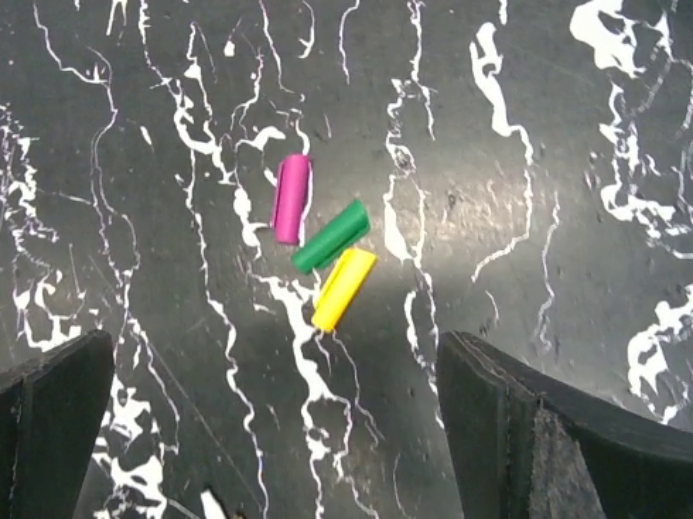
if the gripper stays where it is, does the green cap at (348, 226) have to go left to line up with it?
A: No B: Yes
B
Is the yellow cap at (354, 265) to the left or right of the gripper in the image?
A: left B: right
B
Would the gripper's fingertips stop short of the purple cap at (292, 194) on a forward move of 77 mm?
A: Yes B: No
A
Is the purple cap at (292, 194) aligned with the gripper's pointing axis to within 30 mm?
A: No B: Yes
A
